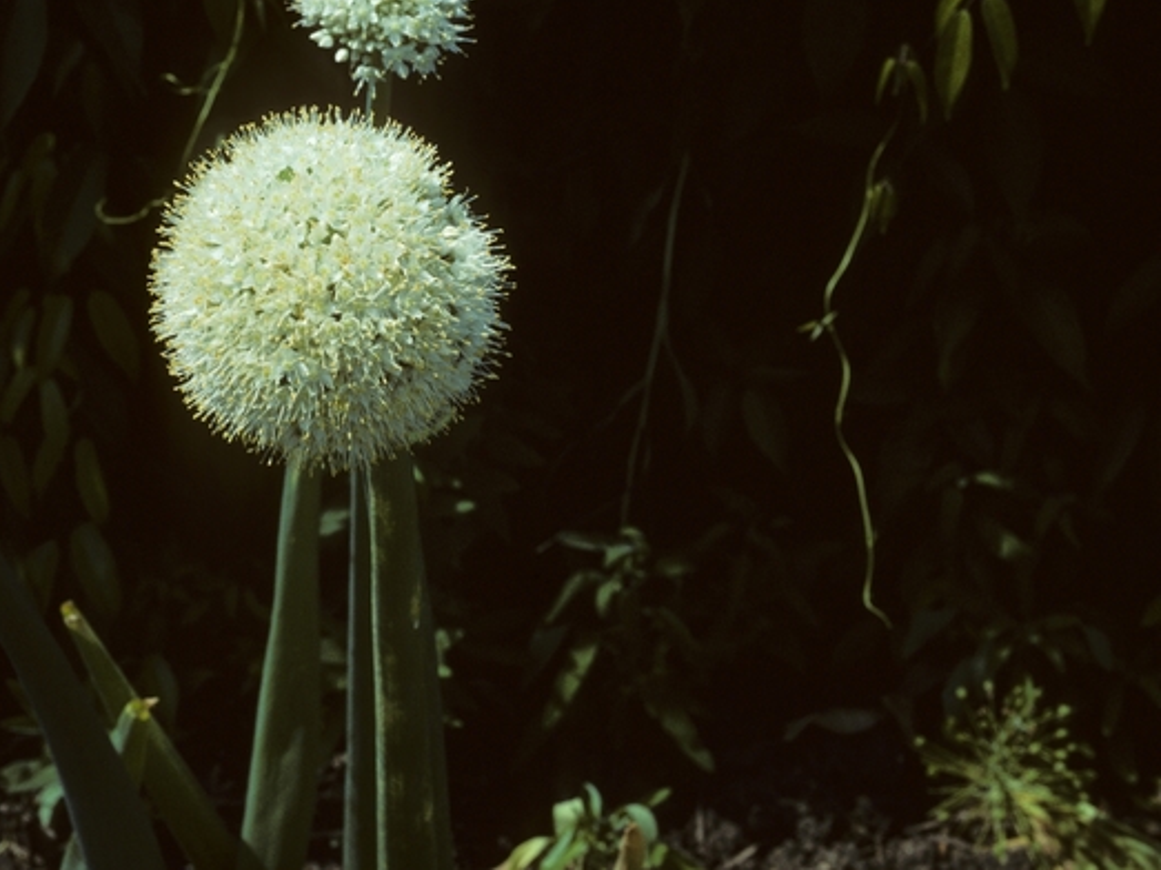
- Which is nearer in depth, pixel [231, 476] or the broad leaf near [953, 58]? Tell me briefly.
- That would be the broad leaf near [953, 58].
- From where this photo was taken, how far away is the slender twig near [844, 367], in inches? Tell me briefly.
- About 29.1 in.
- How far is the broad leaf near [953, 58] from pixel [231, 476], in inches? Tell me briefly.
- Roughly 11.7 in.
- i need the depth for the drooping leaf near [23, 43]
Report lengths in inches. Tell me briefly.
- 28.0 in.
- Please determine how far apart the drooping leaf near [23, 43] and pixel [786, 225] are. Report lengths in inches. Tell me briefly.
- About 11.1 in apart.
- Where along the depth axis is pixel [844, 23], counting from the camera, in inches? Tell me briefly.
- About 28.4 in.
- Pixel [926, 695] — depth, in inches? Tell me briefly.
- 32.5 in from the camera.
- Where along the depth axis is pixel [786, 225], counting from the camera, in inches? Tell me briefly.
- The camera is 31.7 in from pixel [786, 225].
